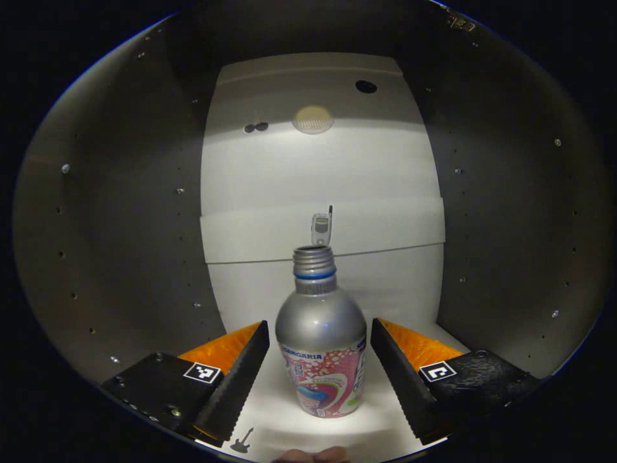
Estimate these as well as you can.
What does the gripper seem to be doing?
It seems to be grasping or releasing a metal bottle between its two jaws.
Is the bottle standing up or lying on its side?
Standing upright
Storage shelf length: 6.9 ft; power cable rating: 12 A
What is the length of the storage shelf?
The storage shelf is 6.9 ft long.
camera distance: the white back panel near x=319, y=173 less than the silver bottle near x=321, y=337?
Nope.
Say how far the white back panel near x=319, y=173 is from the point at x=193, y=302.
About 243 mm.
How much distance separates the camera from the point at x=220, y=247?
About 254 mm.
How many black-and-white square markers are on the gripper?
There are two square markers on the gripper.
